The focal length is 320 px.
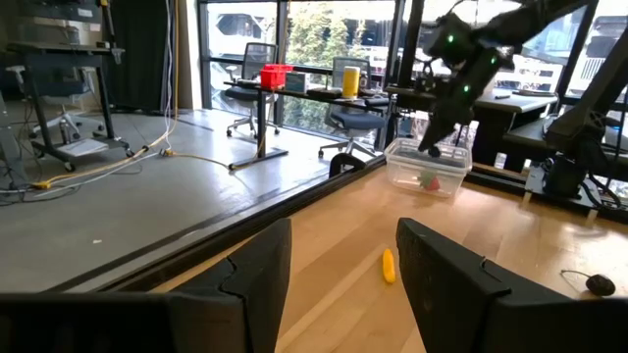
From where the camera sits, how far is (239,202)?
2384 mm

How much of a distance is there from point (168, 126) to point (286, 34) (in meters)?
1.90

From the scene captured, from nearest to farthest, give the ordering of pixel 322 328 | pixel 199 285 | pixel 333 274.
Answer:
pixel 199 285, pixel 322 328, pixel 333 274

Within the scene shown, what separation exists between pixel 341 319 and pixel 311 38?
379.2 centimetres

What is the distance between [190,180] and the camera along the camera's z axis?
2659mm

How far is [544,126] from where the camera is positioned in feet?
3.37

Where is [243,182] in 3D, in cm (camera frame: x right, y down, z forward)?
(-62.4, 2.4, 271.2)

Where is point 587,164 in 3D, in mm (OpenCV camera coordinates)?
(504, -29, 585)

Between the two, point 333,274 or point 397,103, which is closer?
point 333,274

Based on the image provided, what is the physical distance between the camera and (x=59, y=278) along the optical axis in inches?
58.26

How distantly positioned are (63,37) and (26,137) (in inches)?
42.55

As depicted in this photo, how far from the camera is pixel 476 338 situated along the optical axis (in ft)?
0.20

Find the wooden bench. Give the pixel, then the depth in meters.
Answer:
(510,256), 0.454 meters

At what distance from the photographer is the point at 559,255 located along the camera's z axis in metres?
0.47

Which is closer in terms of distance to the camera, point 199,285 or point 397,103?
point 199,285

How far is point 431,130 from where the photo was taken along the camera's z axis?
597mm

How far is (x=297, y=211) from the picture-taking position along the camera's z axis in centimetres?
52.5

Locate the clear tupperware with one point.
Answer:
(429, 166)

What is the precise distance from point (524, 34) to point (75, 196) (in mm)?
2711

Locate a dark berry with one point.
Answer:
(598,285)
